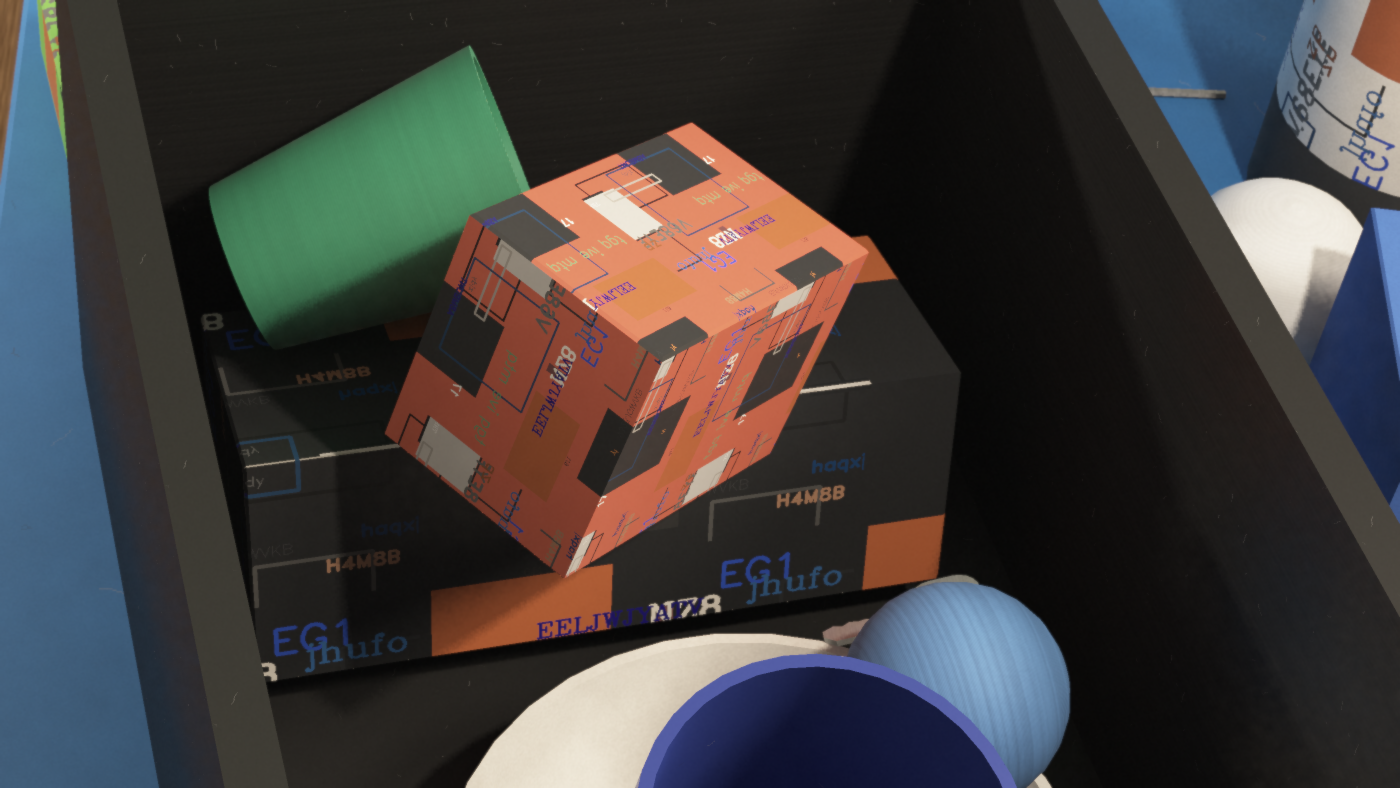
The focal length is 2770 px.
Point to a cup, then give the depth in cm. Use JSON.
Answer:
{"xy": [367, 206], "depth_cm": 69.9}

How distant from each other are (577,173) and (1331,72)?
0.308 metres

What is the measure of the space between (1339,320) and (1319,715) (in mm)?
207

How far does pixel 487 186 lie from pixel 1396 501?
0.255 meters

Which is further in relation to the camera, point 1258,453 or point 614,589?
point 614,589

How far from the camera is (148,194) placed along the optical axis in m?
0.635

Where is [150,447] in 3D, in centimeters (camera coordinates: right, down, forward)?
(-11.9, 1.2, 59.9)

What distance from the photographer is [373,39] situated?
29.47 inches

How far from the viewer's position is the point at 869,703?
588 millimetres

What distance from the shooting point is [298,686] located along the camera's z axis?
0.750 metres

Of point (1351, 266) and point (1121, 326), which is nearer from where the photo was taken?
point (1121, 326)

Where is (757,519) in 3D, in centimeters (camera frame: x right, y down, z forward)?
(1.6, 3.4, 74.8)

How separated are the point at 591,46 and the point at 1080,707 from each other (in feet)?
0.748

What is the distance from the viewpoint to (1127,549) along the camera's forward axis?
72.1 centimetres

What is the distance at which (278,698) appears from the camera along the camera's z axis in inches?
29.41

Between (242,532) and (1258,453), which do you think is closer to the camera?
(1258,453)

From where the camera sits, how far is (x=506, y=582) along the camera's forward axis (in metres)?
0.735

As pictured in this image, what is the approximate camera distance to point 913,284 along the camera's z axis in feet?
2.790
